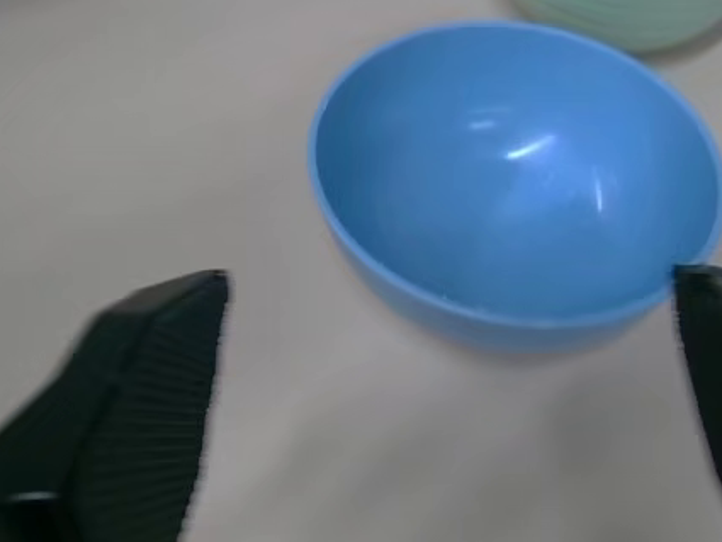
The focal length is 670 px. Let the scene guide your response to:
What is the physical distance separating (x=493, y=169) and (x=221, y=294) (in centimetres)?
17.8

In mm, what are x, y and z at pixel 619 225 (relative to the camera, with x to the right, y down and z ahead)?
(94, -17, 239)

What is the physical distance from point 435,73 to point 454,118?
0.019 m

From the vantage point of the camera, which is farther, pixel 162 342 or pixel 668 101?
pixel 668 101

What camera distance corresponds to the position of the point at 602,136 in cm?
24.6

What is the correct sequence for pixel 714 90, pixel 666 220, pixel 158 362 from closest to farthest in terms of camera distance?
pixel 158 362 → pixel 666 220 → pixel 714 90

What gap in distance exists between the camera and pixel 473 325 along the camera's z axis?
17.7 cm

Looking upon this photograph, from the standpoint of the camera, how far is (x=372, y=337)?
0.780 feet

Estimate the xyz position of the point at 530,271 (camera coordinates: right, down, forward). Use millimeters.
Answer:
(60, 0, 238)

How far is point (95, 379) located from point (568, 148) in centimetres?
22.1

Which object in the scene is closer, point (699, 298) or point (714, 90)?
point (699, 298)

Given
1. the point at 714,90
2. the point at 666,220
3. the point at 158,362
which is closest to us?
the point at 158,362

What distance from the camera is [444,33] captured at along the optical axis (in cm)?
24.0

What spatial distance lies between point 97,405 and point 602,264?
0.201 metres

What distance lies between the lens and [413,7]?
1.131ft

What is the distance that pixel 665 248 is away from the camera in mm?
216

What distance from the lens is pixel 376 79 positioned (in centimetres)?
23.3

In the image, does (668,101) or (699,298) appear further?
(668,101)

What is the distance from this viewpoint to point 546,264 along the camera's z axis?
239mm

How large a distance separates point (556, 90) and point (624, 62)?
27mm

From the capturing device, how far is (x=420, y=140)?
0.825 feet

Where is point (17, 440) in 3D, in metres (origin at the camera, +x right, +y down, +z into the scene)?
(-0.032, 0.016, 0.064)
